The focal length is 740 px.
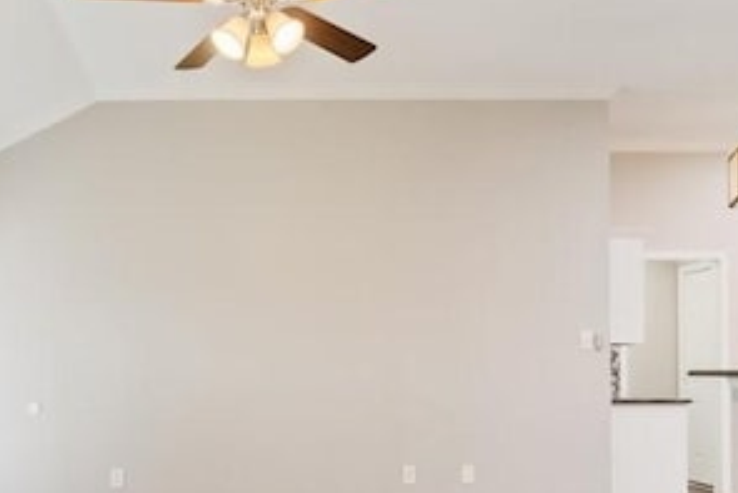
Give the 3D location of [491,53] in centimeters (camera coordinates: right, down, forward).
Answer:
(70, -113, 494)

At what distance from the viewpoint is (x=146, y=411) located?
15.9 feet

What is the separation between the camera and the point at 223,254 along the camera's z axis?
511cm

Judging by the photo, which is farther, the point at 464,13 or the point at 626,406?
the point at 626,406

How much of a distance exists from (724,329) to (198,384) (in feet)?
15.3

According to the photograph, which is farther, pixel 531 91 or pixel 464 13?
pixel 531 91

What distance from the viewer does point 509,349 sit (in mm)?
5325

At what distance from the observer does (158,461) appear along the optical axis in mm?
4797

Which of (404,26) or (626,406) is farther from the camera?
(626,406)

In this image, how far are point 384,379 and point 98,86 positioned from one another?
2761mm

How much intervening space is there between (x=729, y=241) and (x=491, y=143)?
278 cm

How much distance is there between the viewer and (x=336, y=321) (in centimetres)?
517

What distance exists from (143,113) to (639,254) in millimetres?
3762

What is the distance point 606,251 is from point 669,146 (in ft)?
6.32

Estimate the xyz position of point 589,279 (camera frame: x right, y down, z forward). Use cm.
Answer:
(148, 26, 549)

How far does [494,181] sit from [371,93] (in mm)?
1045

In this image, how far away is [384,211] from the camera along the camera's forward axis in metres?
5.35

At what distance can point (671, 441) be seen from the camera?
18.4 feet

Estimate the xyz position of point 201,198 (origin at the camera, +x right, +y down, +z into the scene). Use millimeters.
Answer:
(-1188, -317, 5155)

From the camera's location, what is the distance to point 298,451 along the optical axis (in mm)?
4973

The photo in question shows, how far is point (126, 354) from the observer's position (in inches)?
192
